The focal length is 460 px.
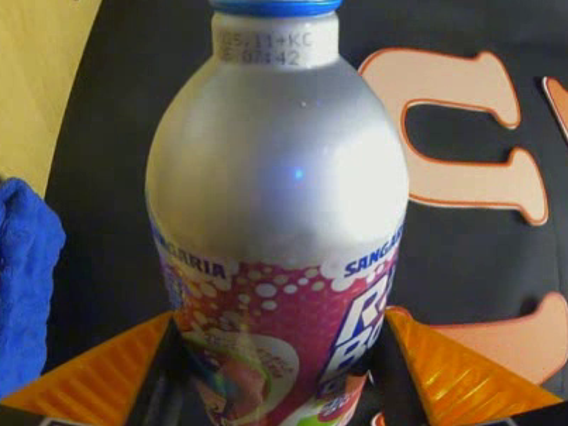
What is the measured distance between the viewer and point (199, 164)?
8.0cm

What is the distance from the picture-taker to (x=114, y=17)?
0.51 m

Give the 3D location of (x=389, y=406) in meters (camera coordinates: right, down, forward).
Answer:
(0.028, 0.061, 0.112)

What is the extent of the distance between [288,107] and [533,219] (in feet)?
2.02

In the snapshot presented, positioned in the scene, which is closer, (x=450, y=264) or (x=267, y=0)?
(x=267, y=0)

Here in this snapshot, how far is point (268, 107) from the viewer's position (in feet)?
0.25

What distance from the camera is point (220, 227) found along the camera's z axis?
81 mm

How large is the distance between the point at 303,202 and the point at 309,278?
0.058ft

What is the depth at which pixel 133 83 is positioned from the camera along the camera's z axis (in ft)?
1.68

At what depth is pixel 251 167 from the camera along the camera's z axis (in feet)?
0.25

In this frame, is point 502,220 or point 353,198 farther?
point 502,220

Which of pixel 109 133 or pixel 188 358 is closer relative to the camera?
pixel 188 358

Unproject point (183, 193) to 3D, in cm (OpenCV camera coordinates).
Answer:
(-1.8, -0.4, 8.3)

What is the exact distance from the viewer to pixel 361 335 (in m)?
0.11

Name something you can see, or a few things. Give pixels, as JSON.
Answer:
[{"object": "water bottle", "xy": [276, 195]}]

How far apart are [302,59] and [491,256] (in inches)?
21.81

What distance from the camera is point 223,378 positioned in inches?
4.40

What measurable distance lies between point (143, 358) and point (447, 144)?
53.7 centimetres
